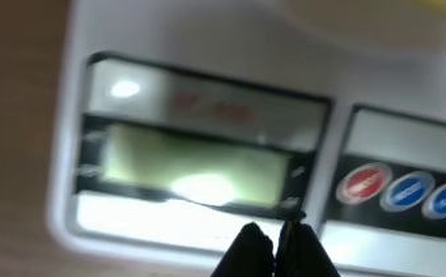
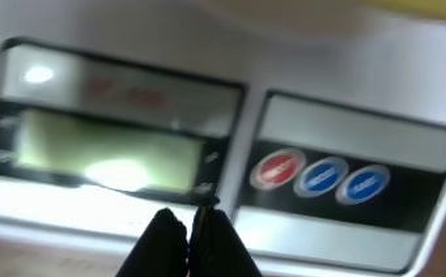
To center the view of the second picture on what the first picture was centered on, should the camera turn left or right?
left
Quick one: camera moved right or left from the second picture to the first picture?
left
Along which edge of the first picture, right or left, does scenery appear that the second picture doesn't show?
left
